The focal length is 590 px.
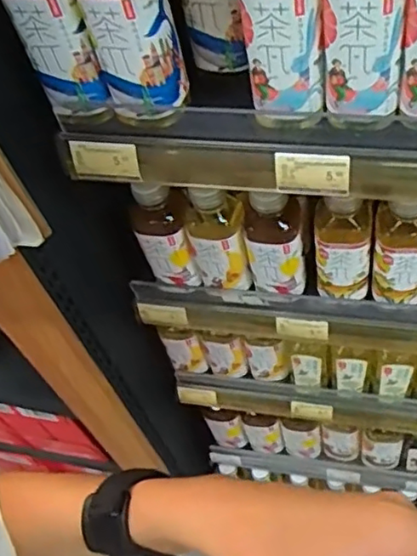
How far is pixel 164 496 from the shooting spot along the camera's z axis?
34.2 cm

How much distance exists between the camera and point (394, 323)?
692 mm

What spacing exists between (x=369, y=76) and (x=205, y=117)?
5.74 inches

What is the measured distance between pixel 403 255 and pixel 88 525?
40.8 centimetres

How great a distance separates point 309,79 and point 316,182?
3.59 inches

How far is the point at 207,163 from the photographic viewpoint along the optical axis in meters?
0.543

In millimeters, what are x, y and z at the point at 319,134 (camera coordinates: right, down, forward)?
(99, -127, 508)

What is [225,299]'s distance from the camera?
745 millimetres

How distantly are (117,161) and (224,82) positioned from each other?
0.429ft

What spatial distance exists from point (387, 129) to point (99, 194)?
0.346m

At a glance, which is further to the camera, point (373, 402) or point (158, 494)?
point (373, 402)

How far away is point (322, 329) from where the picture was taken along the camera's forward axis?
2.387 ft

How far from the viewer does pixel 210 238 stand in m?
0.651

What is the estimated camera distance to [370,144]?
49.1 centimetres

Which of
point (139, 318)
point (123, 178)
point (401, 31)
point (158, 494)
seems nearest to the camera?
point (158, 494)

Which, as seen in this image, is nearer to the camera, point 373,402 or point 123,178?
point 123,178

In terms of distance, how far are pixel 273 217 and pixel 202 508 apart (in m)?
0.368

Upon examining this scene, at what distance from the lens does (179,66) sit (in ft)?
1.741

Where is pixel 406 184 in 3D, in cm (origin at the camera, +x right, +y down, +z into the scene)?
(17.5, -8.2, 49.8)

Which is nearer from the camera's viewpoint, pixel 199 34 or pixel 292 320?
pixel 199 34

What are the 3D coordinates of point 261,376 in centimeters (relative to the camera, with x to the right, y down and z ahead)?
(8.7, 15.3, 92.3)

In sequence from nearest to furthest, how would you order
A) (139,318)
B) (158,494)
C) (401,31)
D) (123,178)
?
(158,494)
(401,31)
(123,178)
(139,318)

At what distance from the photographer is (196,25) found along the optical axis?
20.84 inches
